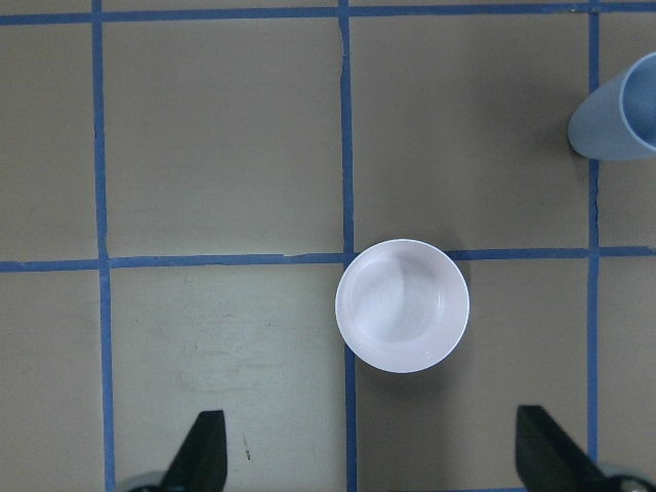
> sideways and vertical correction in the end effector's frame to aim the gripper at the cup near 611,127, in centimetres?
Right by 21.1 cm, then up by 12.8 cm.
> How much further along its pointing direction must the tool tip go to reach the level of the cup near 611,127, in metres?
0.238 m.
